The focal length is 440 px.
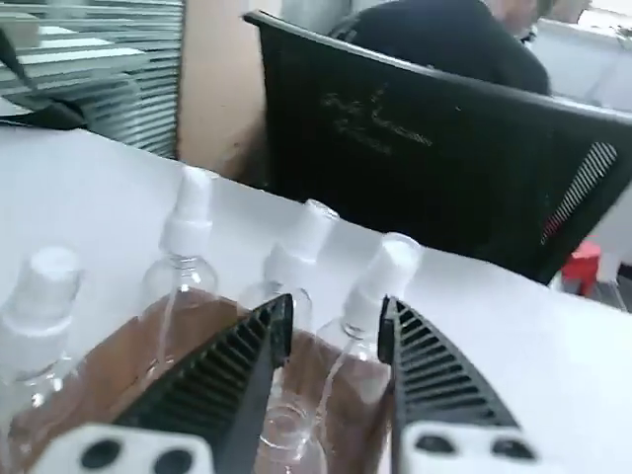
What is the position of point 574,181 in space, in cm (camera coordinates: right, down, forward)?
(29.9, -6.7, 53.7)

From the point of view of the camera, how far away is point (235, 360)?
0.342 feet

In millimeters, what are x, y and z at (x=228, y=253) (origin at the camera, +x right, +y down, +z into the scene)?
(-96, 16, 444)

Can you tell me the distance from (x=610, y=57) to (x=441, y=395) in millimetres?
2149

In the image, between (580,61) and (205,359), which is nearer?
(205,359)

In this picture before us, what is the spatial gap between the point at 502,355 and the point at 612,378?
10.5 cm

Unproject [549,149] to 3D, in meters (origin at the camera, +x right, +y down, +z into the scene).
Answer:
(0.257, -0.100, 0.511)

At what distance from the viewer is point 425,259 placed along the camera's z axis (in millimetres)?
500

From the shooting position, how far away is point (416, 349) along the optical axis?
0.108 m

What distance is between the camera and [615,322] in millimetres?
478

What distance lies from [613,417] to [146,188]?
20.04 inches

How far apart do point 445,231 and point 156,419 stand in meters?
0.613

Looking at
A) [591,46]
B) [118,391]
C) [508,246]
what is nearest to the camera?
[118,391]

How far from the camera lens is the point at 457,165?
57.6cm

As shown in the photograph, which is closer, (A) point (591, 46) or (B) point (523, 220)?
(B) point (523, 220)

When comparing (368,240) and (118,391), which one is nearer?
(118,391)

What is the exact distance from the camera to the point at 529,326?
0.432m

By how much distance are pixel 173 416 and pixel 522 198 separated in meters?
0.563

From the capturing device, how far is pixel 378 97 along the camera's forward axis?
1.877 feet

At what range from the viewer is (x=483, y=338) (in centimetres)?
40.0

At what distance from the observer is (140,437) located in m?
0.077

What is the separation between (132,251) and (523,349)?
0.369m

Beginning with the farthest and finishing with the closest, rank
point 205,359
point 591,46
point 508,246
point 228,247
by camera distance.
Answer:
point 591,46, point 508,246, point 228,247, point 205,359
